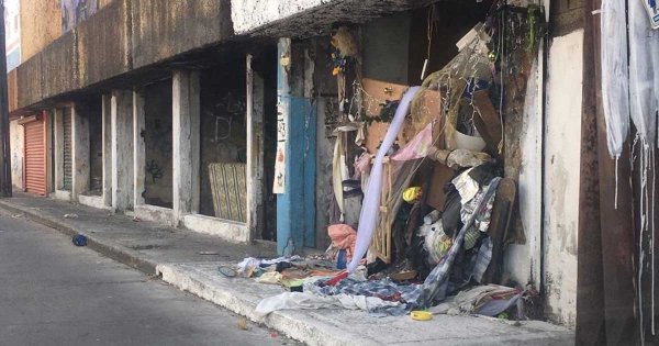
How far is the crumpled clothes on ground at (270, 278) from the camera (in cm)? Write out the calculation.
Endpoints: (255, 278), (282, 278)
Actual size: about 30.0 cm
Apparent size = 282 - 255 = 27 px
Focal length: about 710 px
Depth = focal length * actual size / apparent size = 710 * 30.0 / 27 = 788.9 cm
